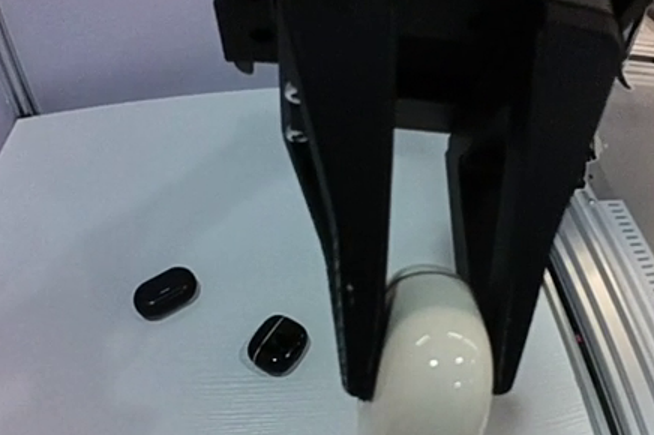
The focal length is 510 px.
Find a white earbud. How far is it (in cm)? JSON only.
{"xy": [425, 416], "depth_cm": 8.4}
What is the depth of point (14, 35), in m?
0.61
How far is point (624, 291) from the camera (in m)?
0.52
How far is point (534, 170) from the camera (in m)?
0.09
